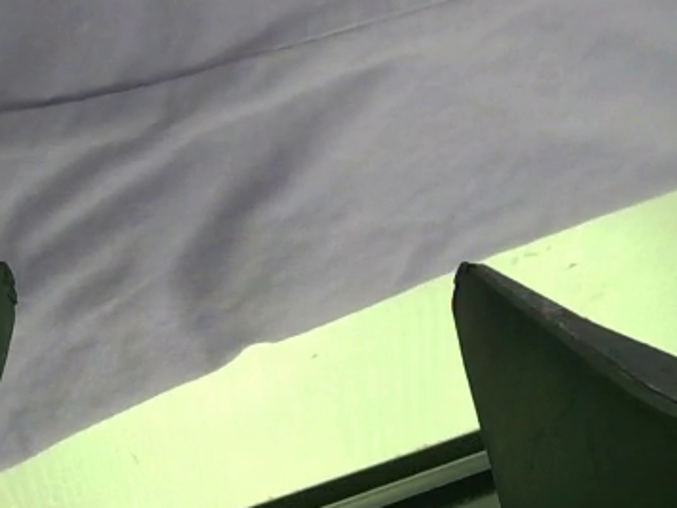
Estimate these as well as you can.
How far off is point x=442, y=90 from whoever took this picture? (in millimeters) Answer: I'd say 214 mm.
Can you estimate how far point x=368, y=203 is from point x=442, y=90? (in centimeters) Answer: About 3.9 cm.
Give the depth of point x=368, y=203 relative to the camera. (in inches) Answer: Point x=368, y=203 sits about 8.8 in away.
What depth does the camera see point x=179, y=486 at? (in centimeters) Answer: Somewhere near 26.0 cm.
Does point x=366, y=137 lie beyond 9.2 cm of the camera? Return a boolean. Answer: True
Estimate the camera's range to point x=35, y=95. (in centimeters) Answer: 16.7 cm or so.
